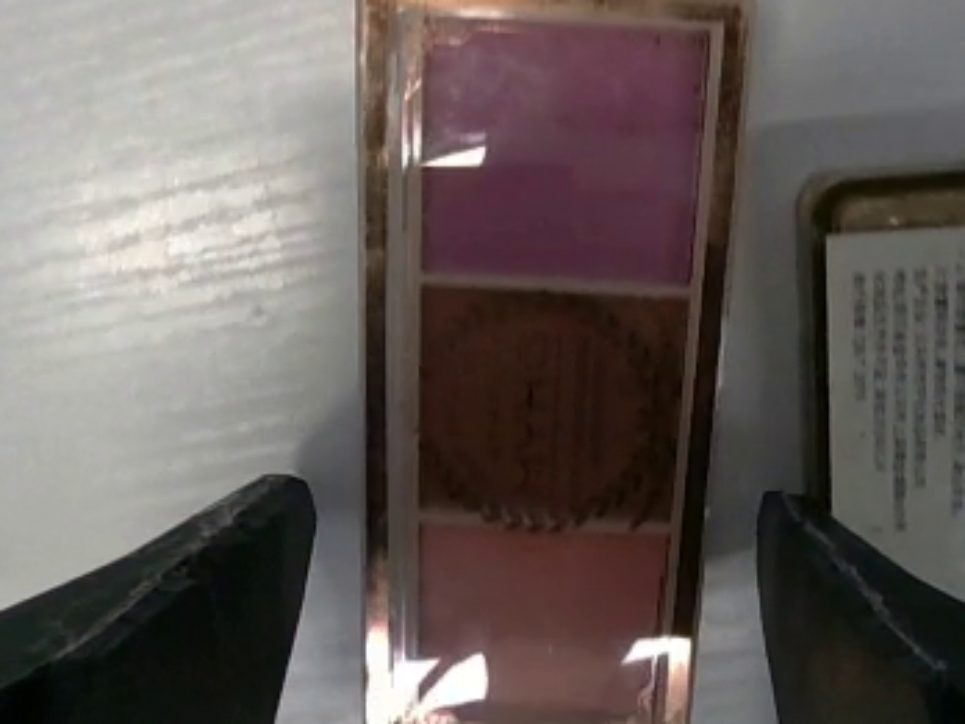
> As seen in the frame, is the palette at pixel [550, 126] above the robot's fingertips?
Yes.
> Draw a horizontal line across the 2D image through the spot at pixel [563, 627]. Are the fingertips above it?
Yes.
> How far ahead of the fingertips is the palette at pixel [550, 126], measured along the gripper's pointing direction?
1in.
